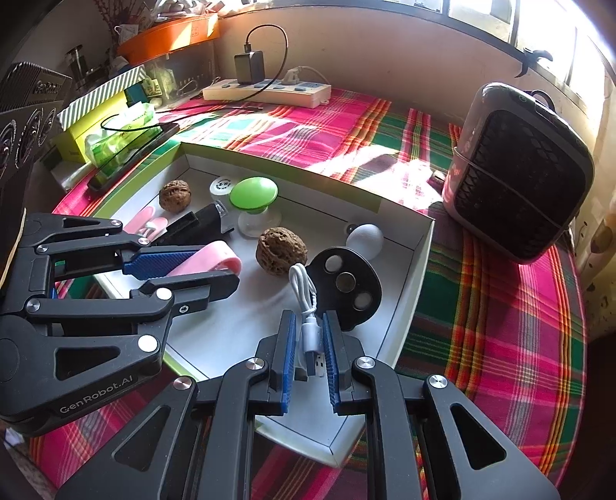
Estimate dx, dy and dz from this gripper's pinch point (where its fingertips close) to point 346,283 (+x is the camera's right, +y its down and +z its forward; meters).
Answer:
(0.020, -0.023, -0.004)

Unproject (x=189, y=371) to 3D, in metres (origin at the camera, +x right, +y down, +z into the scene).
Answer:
(-0.066, 0.064, 0.111)

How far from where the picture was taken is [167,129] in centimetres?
28.3

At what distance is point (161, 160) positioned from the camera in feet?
0.610

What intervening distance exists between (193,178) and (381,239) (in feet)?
0.615

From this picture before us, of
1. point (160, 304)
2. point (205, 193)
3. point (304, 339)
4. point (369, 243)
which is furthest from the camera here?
point (205, 193)

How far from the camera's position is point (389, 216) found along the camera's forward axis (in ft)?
0.496

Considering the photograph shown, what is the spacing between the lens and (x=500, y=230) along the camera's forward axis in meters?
0.141

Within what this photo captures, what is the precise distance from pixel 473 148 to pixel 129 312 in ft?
0.717

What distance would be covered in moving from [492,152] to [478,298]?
106mm

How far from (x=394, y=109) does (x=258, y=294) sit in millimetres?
387

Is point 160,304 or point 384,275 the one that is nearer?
point 160,304

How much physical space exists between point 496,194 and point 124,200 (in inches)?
12.15

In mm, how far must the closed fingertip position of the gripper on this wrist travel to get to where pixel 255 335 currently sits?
32

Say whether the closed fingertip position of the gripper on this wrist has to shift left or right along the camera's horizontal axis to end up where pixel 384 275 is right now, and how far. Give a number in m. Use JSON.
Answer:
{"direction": "right", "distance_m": 0.050}

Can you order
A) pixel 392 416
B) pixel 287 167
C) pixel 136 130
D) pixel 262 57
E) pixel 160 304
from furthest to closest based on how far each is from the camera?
1. pixel 262 57
2. pixel 136 130
3. pixel 287 167
4. pixel 160 304
5. pixel 392 416

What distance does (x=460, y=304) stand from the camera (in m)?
0.139

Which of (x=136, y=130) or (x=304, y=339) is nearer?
(x=304, y=339)

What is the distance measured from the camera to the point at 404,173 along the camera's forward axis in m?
0.215

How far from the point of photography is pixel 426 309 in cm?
13.8

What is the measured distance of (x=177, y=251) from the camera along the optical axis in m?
0.117

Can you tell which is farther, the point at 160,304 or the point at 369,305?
the point at 369,305

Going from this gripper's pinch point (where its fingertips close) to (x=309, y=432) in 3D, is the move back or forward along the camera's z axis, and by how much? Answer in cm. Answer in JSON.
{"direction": "back", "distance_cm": 3.1}

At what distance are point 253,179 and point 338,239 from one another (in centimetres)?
7.4

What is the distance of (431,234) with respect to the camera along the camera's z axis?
126 millimetres

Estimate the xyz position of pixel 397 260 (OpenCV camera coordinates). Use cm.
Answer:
(6.3, 0.2, 15.6)

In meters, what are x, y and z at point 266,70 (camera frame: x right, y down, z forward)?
(-0.093, -0.441, 0.424)
